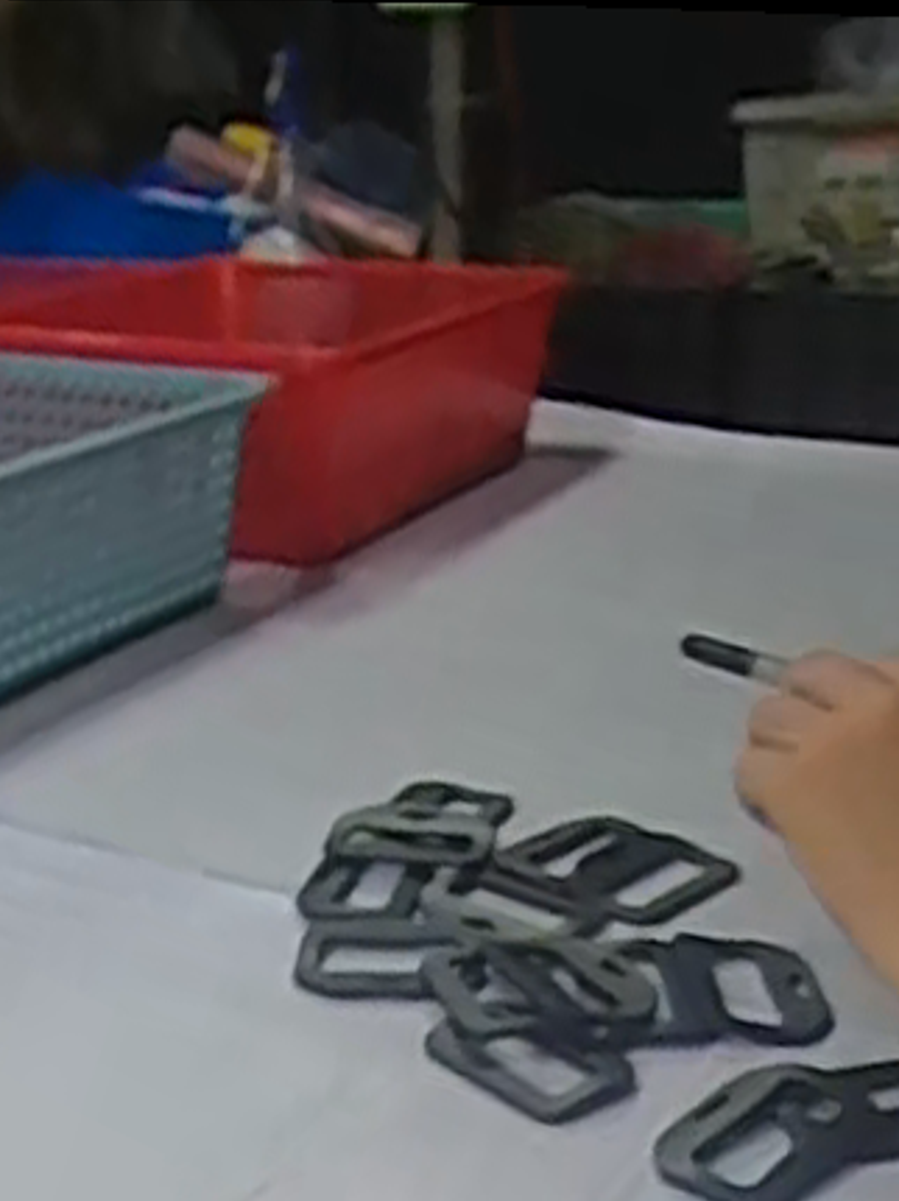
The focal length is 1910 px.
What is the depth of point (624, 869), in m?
0.674
